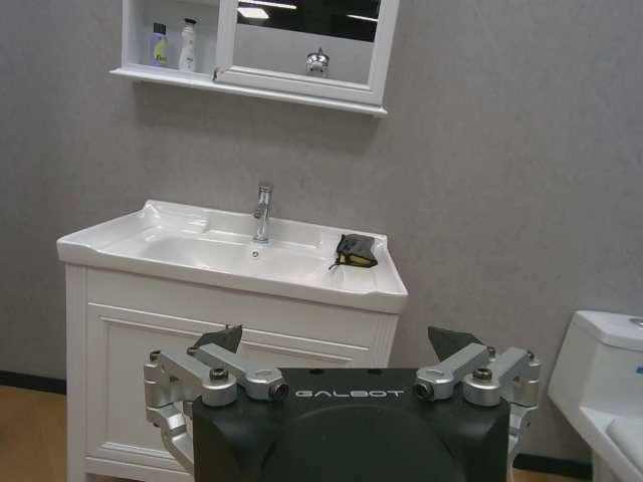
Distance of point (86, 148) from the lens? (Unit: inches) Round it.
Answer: Somewhere near 51 inches.
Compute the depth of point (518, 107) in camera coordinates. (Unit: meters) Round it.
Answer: About 1.19 meters from the camera.
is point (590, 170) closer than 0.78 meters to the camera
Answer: No
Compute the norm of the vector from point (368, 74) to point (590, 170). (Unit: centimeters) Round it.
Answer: roughly 76 centimeters
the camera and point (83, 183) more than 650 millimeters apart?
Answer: Yes
